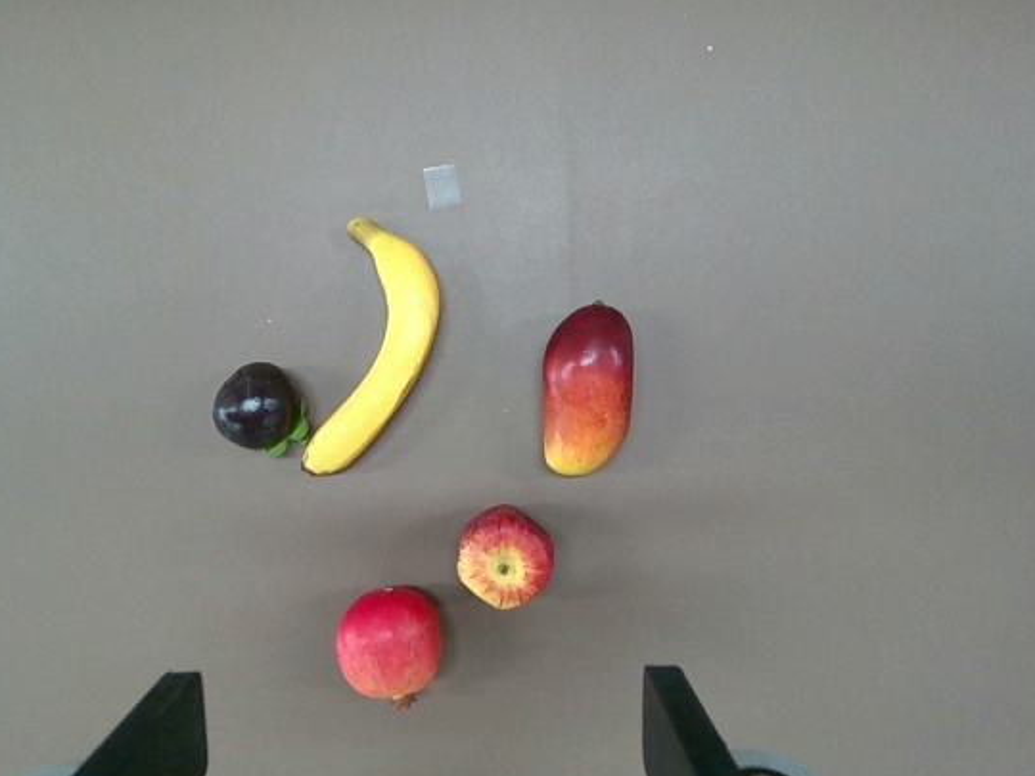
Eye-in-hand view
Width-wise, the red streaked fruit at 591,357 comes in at 60 mm.
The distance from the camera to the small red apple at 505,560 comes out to 511 mm.
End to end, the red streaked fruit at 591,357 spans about 115 mm.
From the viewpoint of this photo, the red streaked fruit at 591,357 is 497 mm away.
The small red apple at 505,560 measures 69 mm across.
